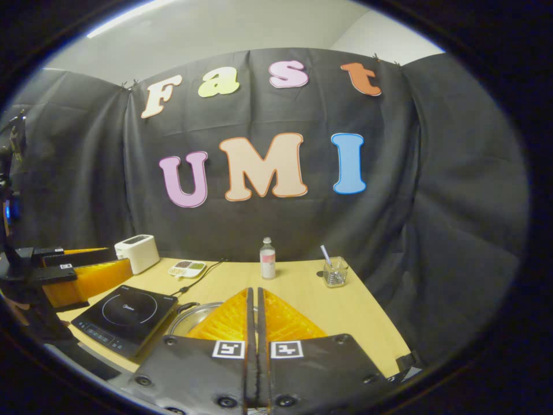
Operator: Is the induction cooktop further away from the camera than the point at (334, 216)? Write 1 for yes and 0 for no.
Robot: 0
Operator: Does this frame include the toaster? Write 1 for yes and 0 for no.
Robot: 1
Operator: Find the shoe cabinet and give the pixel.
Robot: The camera can't see the shoe cabinet from here.
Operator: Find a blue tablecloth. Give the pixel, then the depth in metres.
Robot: I don't see the blue tablecloth anywhere in the frame.
